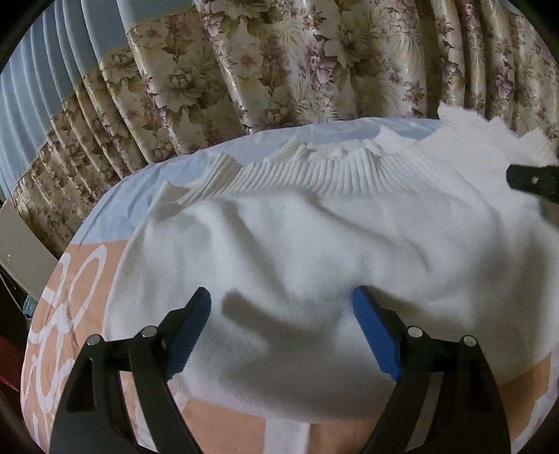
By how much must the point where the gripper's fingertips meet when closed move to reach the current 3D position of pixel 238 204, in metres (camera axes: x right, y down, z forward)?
(-0.032, -0.054, 0.034)

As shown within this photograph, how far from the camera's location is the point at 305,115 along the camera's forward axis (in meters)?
0.549

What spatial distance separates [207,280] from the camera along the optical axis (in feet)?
0.423

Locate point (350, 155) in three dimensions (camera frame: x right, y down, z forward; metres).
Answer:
(0.080, -0.084, 0.226)

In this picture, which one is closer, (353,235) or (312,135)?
(353,235)

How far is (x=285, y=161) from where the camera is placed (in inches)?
9.94

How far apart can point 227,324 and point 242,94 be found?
538 millimetres

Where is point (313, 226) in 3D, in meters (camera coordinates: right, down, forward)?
(0.021, -0.002, 0.136)

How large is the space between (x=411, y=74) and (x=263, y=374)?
0.577m

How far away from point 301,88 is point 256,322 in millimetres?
576

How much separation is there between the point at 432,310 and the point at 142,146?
2.618 ft

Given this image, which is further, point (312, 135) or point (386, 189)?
point (312, 135)

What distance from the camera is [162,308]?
118mm

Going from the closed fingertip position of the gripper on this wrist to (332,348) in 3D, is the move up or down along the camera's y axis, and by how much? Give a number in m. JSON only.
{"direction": "down", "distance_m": 0.028}

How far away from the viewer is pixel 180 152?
552 millimetres

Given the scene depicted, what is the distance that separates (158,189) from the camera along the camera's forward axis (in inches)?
12.75

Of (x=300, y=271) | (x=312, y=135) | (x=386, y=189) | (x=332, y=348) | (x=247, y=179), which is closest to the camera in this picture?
(x=332, y=348)

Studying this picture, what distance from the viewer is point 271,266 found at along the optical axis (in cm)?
12.6

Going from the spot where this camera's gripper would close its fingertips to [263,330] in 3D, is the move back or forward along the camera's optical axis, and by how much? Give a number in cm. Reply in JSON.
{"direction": "back", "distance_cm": 2.3}

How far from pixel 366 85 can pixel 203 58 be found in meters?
0.464

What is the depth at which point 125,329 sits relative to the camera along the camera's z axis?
0.351 ft

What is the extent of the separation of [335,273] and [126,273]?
15.1 centimetres

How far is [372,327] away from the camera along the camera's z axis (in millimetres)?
82

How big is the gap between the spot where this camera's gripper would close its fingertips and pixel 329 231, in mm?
45

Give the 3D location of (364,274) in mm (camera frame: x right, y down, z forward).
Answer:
(49, 26, 116)

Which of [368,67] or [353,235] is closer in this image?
[353,235]

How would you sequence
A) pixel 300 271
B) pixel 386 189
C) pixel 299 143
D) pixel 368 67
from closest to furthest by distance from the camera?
pixel 300 271, pixel 386 189, pixel 299 143, pixel 368 67
